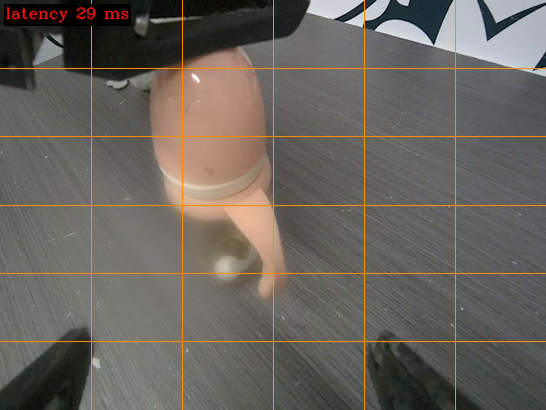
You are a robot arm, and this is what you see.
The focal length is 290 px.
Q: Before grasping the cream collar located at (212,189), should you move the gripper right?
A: no
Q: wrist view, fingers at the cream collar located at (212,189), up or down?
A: up
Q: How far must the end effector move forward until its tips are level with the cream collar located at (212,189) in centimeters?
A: roughly 5.4 centimeters
